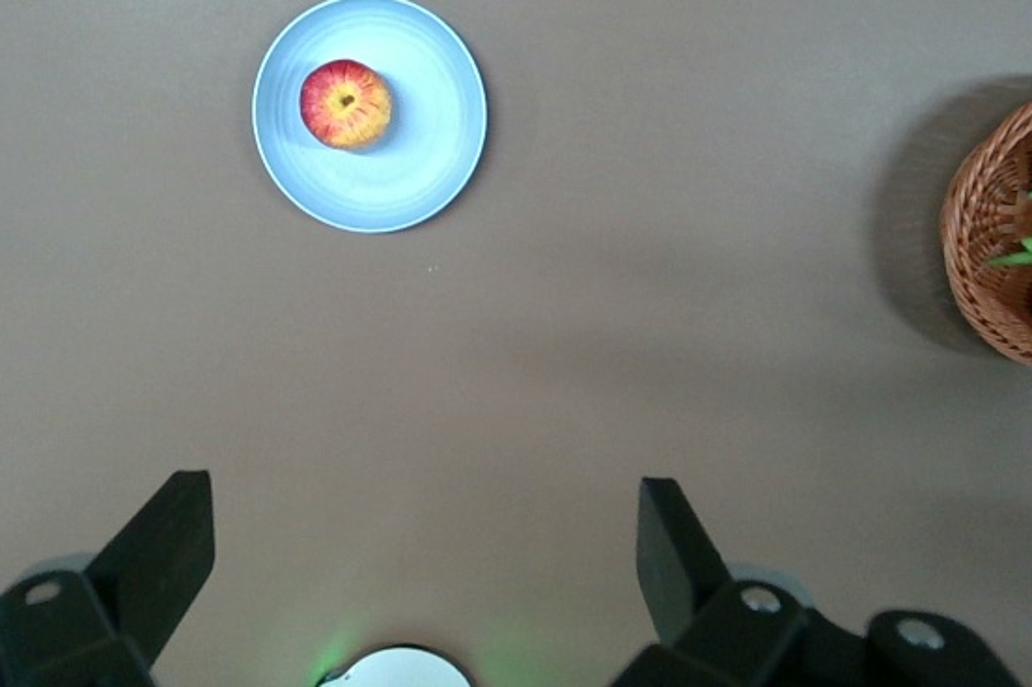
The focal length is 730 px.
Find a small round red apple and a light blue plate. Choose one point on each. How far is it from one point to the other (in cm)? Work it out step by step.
Small round red apple: at (344, 94), depth: about 57.4 cm
Light blue plate: at (385, 187), depth: about 64.0 cm
Gap in the image plane: about 7.3 cm
Depth gap = 64.0 - 57.4 = 6.6 cm
Distance = sqrt(gap in the image plane^2 + depth gap^2) = sqrt(7.3^2 + 6.6^2) = 9.8 cm
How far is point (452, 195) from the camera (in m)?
0.626
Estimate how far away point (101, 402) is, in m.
0.696
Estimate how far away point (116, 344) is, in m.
0.686
